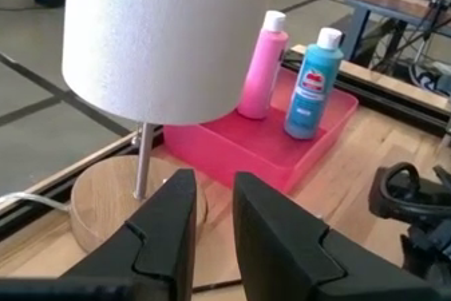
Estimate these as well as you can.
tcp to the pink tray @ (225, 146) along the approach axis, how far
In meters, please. About 0.375 meters.
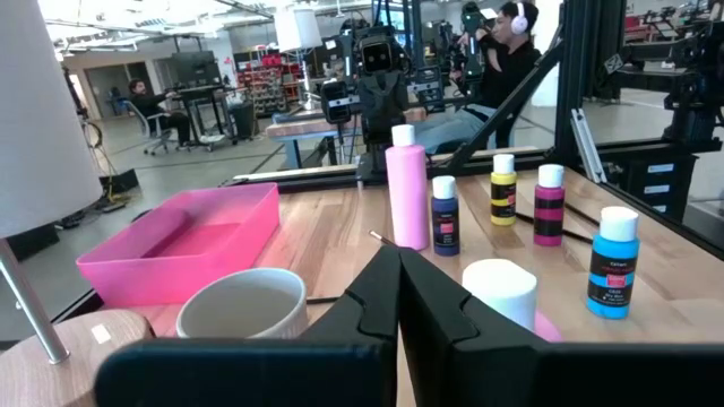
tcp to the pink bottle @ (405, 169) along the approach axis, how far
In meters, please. About 0.361 meters.
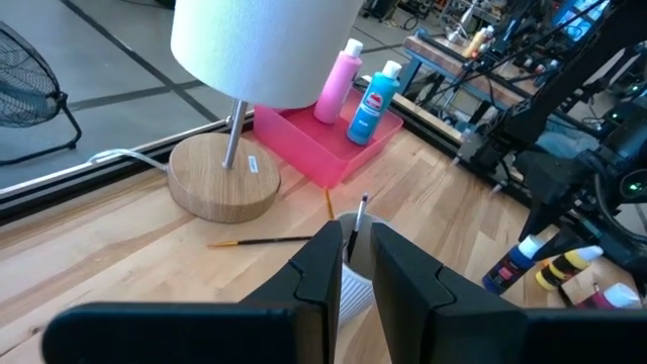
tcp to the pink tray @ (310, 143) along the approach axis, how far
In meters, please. About 0.382 meters.
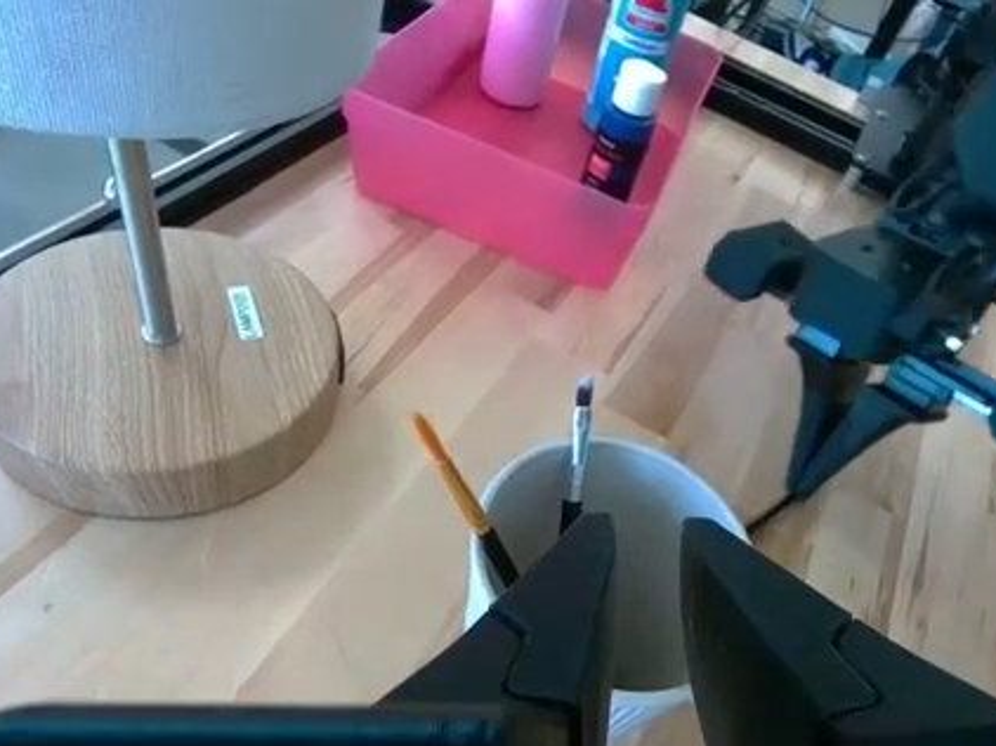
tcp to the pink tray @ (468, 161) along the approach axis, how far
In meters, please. About 0.345 meters.
